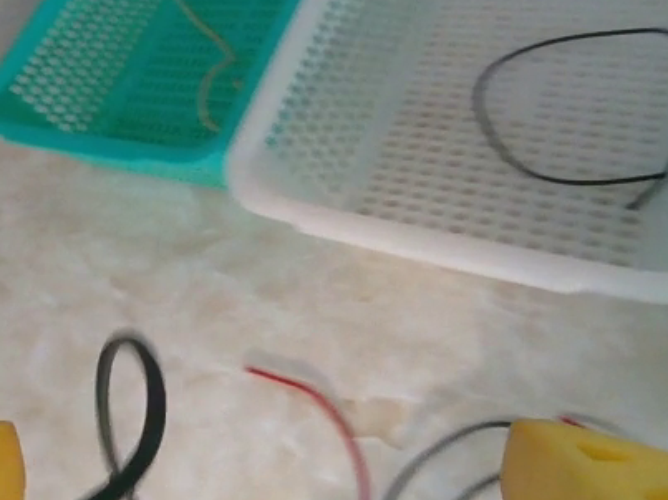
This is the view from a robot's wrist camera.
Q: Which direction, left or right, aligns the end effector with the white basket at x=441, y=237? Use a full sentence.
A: Compared with the jaws, the white basket at x=441, y=237 is off to the right.
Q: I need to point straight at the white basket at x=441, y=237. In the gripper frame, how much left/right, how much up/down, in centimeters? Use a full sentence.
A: To center the white basket at x=441, y=237 on the tool axis, the gripper moves 8.8 centimeters to the right and 7.7 centimeters down.
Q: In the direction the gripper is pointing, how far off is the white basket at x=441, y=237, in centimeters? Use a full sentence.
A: The forward distance from the fingertips along the gripper's pointing direction to the white basket at x=441, y=237 is 20.6 centimeters.
